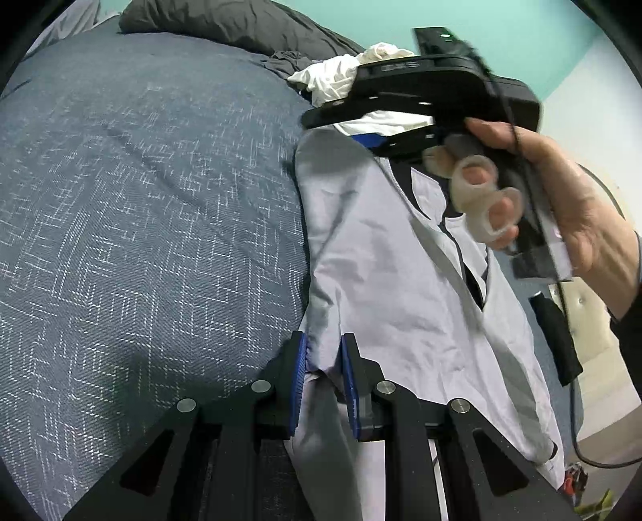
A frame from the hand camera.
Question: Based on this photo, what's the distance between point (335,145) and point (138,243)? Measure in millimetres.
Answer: In the real scene, point (335,145) and point (138,243) are separated by 171 millimetres, point to point.

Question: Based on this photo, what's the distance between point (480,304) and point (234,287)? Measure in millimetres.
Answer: In the real scene, point (480,304) and point (234,287) are separated by 284 millimetres, point to point.

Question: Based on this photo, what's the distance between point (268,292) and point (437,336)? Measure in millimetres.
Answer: In the real scene, point (268,292) and point (437,336) are separated by 122 millimetres, point to point.

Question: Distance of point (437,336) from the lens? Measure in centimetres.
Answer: Along the camera's viewing axis, point (437,336) is 16.0 centimetres out.

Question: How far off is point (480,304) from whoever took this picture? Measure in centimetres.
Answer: Relative to the camera, point (480,304) sits at a depth of 26.3 centimetres.

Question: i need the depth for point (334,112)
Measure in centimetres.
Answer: Looking through the camera, point (334,112) is about 15.6 centimetres away.

